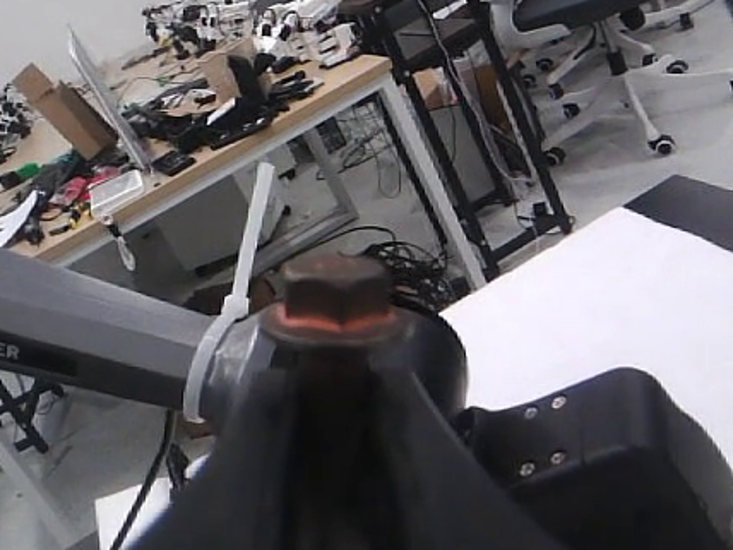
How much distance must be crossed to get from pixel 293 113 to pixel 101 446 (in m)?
1.308

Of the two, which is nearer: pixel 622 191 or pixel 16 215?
pixel 16 215

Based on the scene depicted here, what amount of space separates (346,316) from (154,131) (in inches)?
86.81

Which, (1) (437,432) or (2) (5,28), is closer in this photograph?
(1) (437,432)

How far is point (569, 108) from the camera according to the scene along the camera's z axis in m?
3.051

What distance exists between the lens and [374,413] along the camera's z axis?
10.6cm

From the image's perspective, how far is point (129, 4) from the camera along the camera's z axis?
4.397 meters

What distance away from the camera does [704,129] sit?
8.347ft

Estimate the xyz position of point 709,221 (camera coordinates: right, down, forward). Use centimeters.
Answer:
(31.7, -5.0, 79.2)

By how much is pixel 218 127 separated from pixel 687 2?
7.755 feet

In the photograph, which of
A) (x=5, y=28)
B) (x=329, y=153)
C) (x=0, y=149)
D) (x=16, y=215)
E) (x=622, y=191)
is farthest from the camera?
(x=5, y=28)

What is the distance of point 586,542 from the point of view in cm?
22.5

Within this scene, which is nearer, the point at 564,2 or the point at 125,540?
the point at 125,540

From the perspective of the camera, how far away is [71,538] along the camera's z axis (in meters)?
2.164

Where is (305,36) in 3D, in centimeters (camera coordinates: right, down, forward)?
(-15.3, -60.0, 207.2)

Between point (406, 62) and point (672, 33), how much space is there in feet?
5.523

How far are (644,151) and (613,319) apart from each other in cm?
201.7

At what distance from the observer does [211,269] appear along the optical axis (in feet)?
10.787

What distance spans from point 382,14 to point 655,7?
1912mm

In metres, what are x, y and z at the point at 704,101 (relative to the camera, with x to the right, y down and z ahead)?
(1.077, -0.553, 2.697)

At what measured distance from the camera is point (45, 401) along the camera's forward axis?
3.025 metres

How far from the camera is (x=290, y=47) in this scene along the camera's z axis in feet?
6.881

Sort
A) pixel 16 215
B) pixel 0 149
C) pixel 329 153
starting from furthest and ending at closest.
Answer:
pixel 329 153
pixel 0 149
pixel 16 215
